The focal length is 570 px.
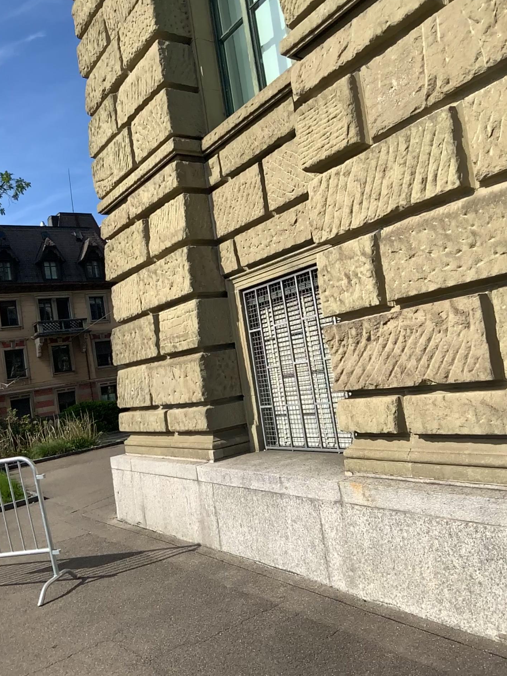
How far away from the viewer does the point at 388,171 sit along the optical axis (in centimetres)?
333

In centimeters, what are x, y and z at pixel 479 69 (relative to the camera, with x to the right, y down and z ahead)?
(114, -135, 285)

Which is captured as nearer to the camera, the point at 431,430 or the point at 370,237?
the point at 431,430

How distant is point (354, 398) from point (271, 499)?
1.12 m

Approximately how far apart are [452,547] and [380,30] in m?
2.94

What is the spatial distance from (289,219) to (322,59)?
4.20 feet

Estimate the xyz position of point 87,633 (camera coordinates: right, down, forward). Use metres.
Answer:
(-1.05, 1.86, 3.61)

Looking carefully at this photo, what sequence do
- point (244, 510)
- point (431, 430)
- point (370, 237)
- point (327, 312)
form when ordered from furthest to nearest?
point (244, 510) → point (327, 312) → point (370, 237) → point (431, 430)

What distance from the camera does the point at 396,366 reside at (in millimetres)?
3360

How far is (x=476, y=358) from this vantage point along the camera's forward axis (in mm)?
2944

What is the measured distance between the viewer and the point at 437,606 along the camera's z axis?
3.09 m

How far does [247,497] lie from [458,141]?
2.94 metres

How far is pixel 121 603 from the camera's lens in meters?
3.97

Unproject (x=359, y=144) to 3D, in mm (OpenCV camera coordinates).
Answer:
(655, -1196, 3512)

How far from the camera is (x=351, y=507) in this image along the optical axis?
358cm

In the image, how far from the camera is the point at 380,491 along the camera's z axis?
3427 millimetres

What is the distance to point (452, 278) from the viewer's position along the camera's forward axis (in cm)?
302

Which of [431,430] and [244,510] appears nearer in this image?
[431,430]

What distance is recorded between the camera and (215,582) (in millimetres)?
4048

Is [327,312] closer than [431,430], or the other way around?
[431,430]

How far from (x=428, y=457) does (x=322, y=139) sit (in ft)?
6.94

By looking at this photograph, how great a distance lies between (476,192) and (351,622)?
95.4 inches

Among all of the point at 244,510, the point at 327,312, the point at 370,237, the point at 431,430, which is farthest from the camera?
the point at 244,510
